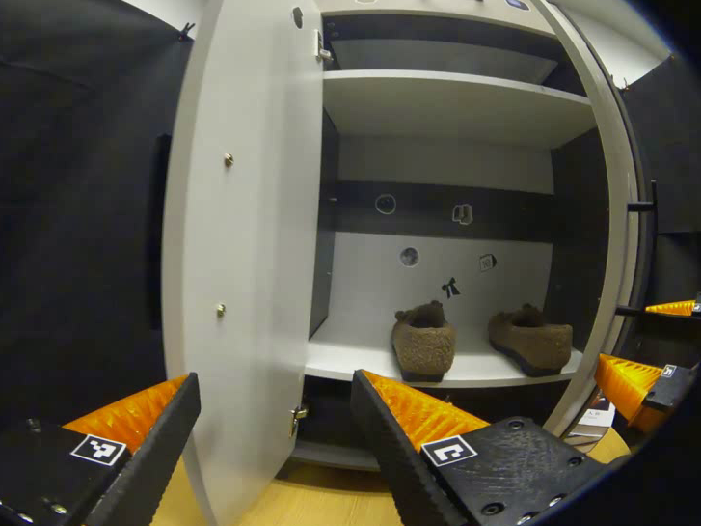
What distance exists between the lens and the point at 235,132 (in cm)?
16.4

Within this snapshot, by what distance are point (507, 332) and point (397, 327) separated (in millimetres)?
186

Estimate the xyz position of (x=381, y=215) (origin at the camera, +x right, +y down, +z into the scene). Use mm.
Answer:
(66, -110, 637)

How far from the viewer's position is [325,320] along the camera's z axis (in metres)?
0.62

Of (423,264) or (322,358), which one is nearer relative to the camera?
(322,358)

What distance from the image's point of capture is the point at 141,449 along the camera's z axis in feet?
0.21

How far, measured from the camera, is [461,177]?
612 millimetres

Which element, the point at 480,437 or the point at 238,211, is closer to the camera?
the point at 480,437

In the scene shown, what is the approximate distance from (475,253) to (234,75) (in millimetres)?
594

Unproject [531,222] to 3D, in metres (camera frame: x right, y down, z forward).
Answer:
(0.413, -0.092, 0.603)

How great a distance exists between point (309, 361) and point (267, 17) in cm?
47.1

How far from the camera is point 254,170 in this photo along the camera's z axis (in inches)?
7.77

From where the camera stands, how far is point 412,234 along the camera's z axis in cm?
63.5

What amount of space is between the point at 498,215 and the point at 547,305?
0.832ft

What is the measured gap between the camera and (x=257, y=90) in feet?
0.61

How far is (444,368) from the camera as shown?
0.38m

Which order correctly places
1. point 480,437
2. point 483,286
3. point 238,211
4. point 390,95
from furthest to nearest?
1. point 483,286
2. point 390,95
3. point 238,211
4. point 480,437
